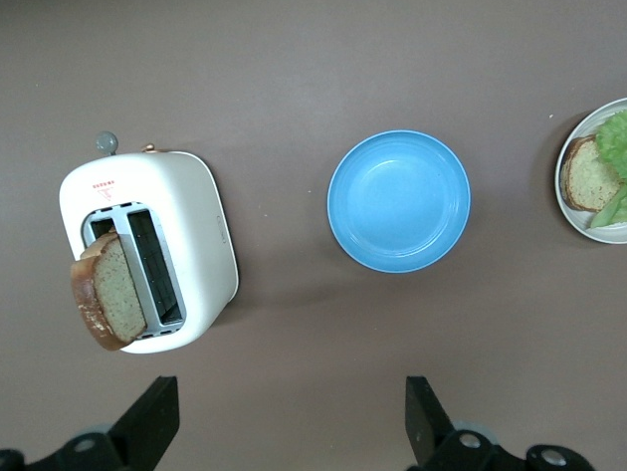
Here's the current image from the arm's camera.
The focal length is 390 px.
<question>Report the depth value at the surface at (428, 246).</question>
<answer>The camera is 56.0cm from the surface at (428, 246).</answer>
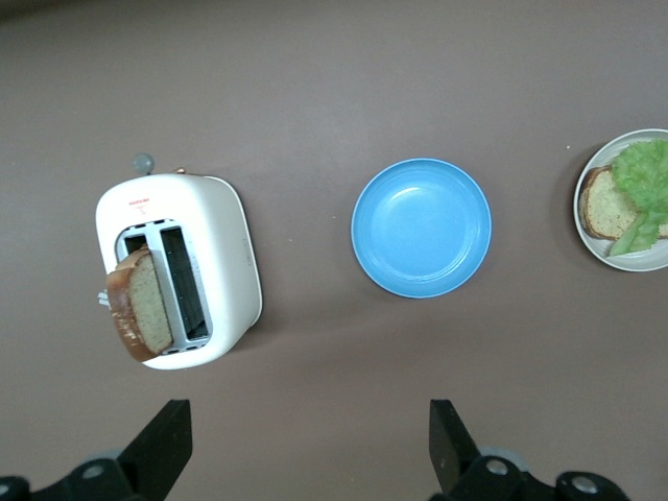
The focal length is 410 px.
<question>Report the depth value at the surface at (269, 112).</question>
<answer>The camera is 58.2cm from the surface at (269, 112).</answer>
